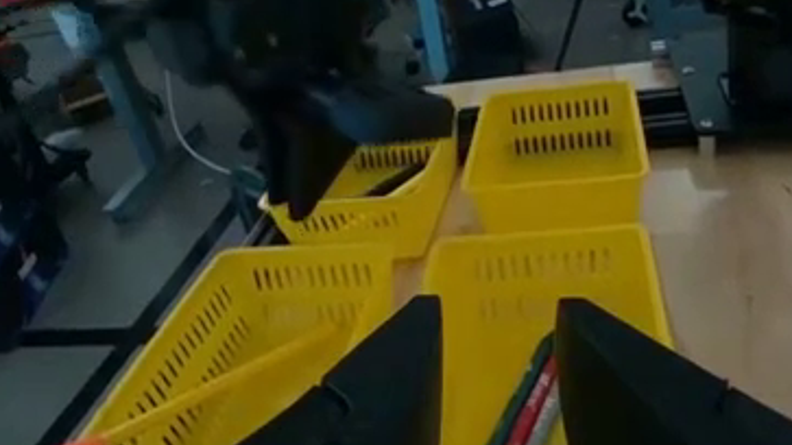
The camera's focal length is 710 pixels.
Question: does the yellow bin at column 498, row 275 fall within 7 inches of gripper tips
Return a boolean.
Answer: false

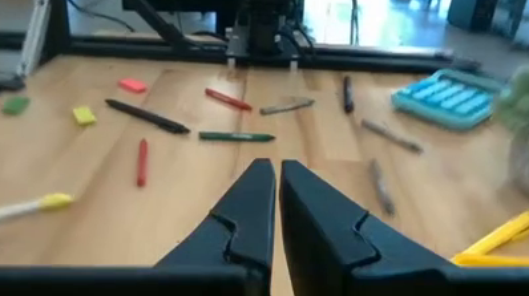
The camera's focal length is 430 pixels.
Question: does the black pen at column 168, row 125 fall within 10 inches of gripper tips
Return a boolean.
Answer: false

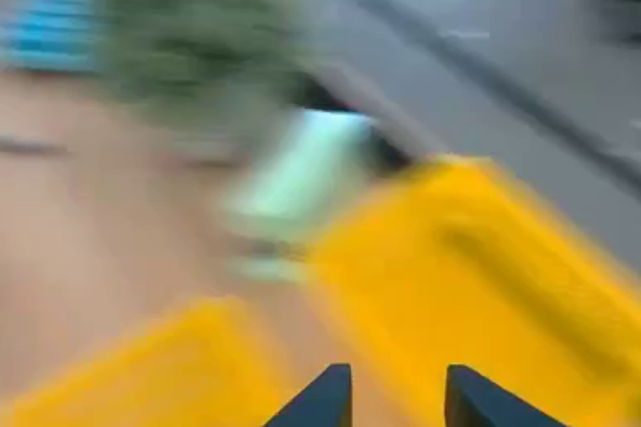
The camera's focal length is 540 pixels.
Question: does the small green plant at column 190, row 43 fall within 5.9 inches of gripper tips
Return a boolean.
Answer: false

